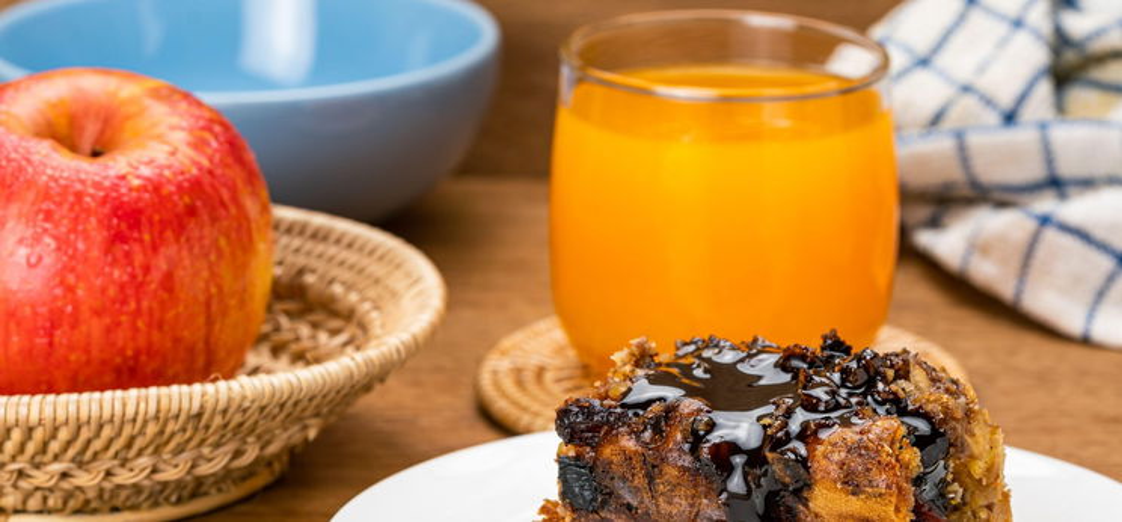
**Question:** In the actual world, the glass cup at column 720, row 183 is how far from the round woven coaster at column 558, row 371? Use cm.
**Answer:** approximately 6.8 cm

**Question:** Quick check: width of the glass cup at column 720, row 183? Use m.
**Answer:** approximately 0.074 m

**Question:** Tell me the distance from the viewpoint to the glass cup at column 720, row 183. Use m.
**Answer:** approximately 0.495 m

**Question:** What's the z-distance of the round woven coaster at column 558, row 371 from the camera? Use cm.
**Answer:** approximately 53.7 cm

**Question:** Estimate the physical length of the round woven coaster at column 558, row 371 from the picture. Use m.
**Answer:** approximately 0.107 m

